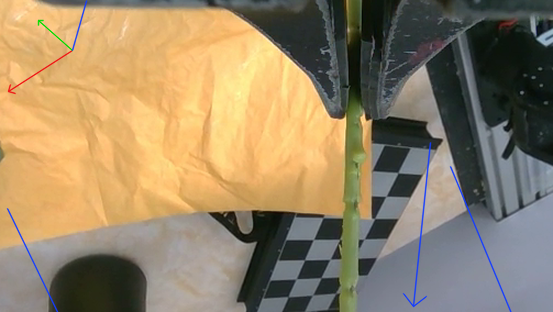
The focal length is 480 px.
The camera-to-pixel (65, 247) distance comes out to 52.7 centimetres.
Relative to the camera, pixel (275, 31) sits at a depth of 8.3 centimetres.
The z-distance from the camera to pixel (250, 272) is 61.6 centimetres.
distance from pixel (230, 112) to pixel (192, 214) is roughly 15.1 centimetres
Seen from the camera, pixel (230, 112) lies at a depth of 44.6 centimetres.
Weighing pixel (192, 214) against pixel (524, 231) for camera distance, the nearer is pixel (192, 214).
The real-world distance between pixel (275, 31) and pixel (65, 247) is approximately 50.8 centimetres.
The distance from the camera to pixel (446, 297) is 66.2 centimetres.
